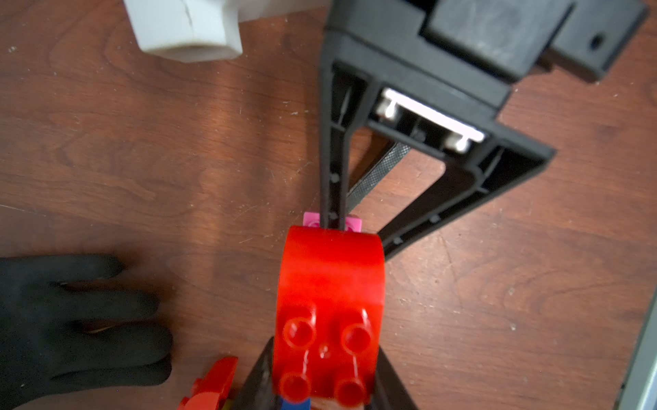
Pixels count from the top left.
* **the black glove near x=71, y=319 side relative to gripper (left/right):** left
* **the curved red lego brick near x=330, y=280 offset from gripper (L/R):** 0.2 cm right
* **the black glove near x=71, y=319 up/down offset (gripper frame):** 4.6 cm down
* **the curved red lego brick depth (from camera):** 7.0 cm
